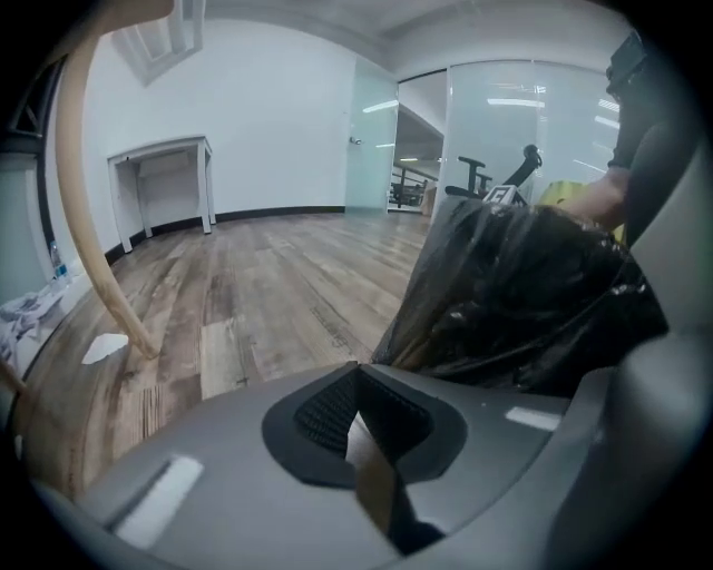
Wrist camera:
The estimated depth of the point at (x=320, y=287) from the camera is 513 mm.
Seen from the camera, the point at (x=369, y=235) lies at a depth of 1193 mm.
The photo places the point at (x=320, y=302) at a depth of 447 mm.
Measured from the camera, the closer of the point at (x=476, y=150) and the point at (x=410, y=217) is the point at (x=476, y=150).
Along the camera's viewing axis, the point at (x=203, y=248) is 777 mm out.
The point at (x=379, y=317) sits 411 mm from the camera.
